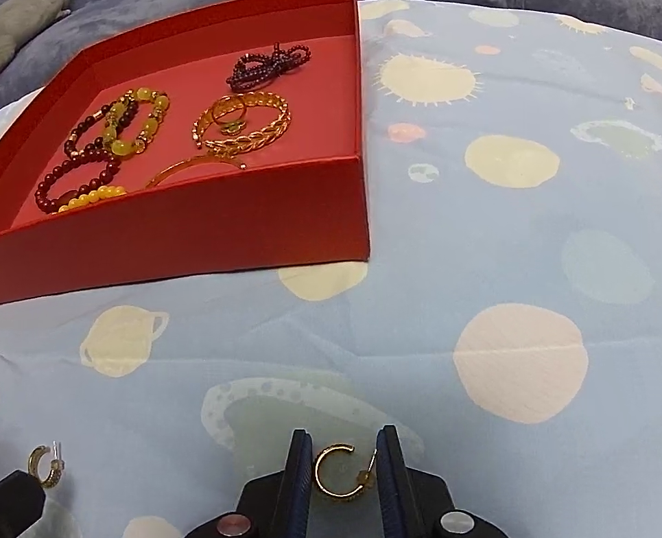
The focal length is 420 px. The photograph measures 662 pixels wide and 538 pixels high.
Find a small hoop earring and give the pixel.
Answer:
[45, 466]

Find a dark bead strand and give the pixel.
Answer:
(267, 62)

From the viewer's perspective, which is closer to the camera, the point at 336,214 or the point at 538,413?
the point at 538,413

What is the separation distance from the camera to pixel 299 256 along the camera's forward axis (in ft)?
0.52

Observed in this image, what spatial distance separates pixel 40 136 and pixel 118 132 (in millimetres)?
69

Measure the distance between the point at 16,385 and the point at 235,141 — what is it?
0.532 feet

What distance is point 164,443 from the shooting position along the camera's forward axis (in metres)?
0.13

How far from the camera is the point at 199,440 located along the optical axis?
129 mm

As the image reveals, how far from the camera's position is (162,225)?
0.475 ft

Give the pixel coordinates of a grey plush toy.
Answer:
[6, 30]

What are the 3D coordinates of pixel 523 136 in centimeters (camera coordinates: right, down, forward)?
(10.0, -7.4, 20.3)

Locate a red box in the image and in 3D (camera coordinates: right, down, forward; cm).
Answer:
(180,236), at (-5.5, -1.3, 15.0)

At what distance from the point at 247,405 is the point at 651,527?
0.14 m

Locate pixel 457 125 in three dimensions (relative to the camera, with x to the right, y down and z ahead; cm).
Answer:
(6.6, -7.9, 21.3)

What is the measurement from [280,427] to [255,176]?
0.260ft

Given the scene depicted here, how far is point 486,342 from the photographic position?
0.447 feet

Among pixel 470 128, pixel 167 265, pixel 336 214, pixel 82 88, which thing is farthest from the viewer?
pixel 82 88

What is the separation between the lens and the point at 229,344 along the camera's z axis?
149 mm

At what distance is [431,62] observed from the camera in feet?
0.86

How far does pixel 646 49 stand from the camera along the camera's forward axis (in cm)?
29.0

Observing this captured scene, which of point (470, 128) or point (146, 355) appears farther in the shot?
point (470, 128)
